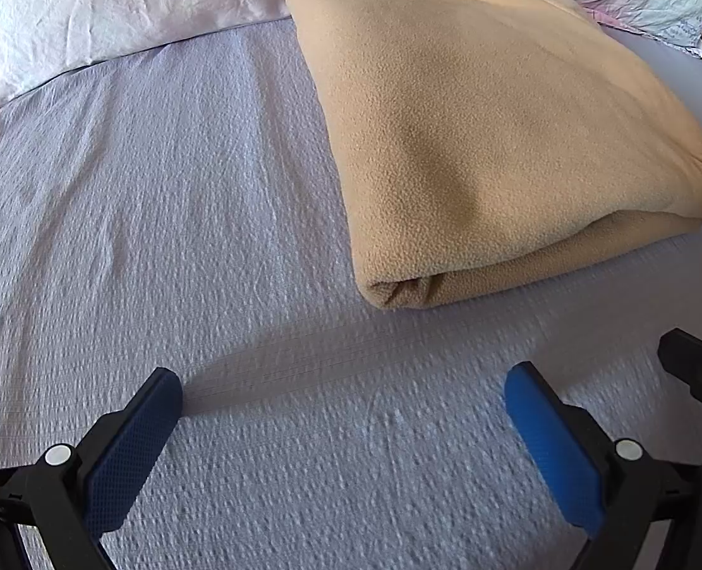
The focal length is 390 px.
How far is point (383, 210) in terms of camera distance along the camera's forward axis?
0.114 metres

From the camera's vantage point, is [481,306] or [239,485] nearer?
[239,485]

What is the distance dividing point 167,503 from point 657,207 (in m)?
0.207

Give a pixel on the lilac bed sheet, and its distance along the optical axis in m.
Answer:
(124, 241), 0.146 m

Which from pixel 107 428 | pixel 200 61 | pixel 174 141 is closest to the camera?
pixel 107 428

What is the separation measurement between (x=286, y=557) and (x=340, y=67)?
0.559 feet

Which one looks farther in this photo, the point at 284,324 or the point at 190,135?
the point at 190,135

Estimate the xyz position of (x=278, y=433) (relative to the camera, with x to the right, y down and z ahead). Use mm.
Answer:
(-21, 45, 110)

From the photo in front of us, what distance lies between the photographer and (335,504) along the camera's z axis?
0.099m

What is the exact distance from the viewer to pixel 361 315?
13.1cm

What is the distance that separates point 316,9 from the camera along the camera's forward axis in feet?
0.553

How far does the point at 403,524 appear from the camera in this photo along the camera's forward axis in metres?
0.096

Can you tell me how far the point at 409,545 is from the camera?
9.3 cm

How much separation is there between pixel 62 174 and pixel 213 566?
0.206m

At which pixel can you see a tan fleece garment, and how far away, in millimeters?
[491,133], 124 millimeters

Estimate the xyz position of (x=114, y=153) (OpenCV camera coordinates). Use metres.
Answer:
(-0.130, -0.070, 0.178)

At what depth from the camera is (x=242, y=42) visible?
0.794 ft

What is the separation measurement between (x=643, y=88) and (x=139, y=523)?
0.939 ft

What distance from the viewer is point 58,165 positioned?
173mm
